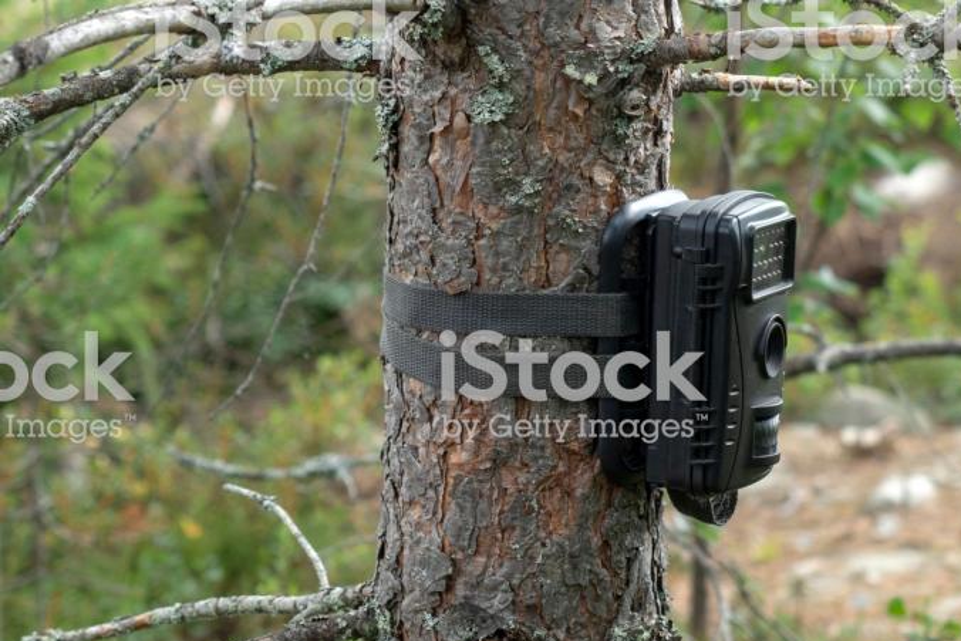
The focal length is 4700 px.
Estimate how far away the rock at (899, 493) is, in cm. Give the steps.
Endpoints: (869, 497), (938, 490)
Physical span ≈ 9.2 cm
Span in the image = √((938 - 869)² + (497 - 490)²) = 69 px
Distance = focal length · physical span / span in the image = 4700 · 9.2 / 69 = 626.7 cm
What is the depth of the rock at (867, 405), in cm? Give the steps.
Endpoints: (805, 413), (926, 413)
Physical span ≈ 18.5 cm
Span in the image = 926 - 805 = 121 px
Distance = focal length · physical span / span in the image = 4700 · 18.5 / 121 = 718.6 cm
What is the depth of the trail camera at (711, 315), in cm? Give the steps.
Endpoints: (715, 194), (713, 526)
Physical span ≈ 15.3 cm
Span in the image = √((715 - 713)² + (526 - 194)²) = 332 px
Distance = focal length · physical span / span in the image = 4700 · 15.3 / 332 = 216.6 cm
